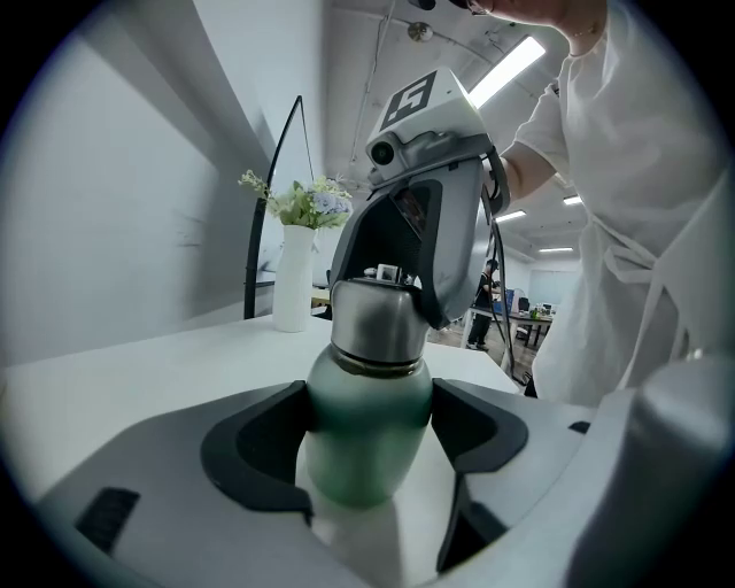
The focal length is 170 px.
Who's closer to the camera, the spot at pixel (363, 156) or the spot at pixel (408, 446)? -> the spot at pixel (408, 446)
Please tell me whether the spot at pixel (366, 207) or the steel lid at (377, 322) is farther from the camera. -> the spot at pixel (366, 207)
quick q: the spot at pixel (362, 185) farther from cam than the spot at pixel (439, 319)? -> yes
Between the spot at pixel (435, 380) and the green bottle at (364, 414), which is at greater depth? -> the spot at pixel (435, 380)
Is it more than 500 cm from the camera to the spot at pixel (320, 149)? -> no
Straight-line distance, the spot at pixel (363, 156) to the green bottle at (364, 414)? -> 436.4 cm
